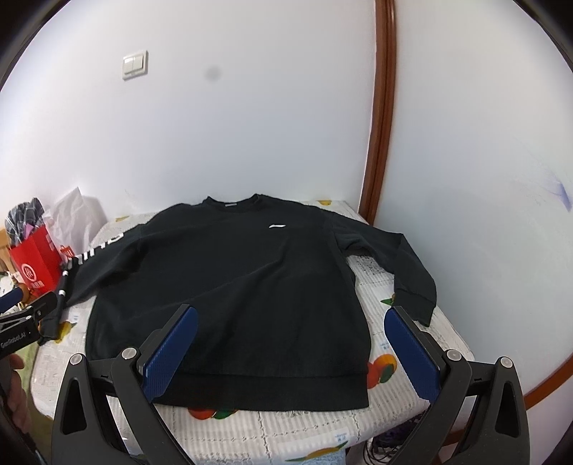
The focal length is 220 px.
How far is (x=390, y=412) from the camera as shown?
0.742ft

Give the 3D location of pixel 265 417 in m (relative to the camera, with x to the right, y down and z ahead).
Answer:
(-0.033, 0.226, 0.226)

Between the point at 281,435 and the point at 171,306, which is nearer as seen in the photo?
the point at 281,435

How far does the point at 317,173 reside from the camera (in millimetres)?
745

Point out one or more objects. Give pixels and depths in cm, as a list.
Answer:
- fruit-print cloth (377,288): 44.1 cm

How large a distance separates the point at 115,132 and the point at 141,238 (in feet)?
1.294

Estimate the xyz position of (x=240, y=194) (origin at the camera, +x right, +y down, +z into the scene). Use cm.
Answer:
(-17.1, -16.9, 72.7)

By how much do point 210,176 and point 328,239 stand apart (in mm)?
430

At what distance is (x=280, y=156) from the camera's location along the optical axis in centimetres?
68.3

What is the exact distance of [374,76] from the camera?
56.7 centimetres

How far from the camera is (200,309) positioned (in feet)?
1.153

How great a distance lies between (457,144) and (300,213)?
1.628 feet

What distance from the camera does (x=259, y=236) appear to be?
0.553 meters

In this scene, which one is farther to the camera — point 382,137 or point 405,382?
point 382,137

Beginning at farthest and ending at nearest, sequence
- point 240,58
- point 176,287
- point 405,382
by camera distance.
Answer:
point 240,58 → point 176,287 → point 405,382

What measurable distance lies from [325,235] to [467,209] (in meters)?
0.373

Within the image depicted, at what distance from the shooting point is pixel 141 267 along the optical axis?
0.437m

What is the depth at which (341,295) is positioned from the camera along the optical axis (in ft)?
1.316
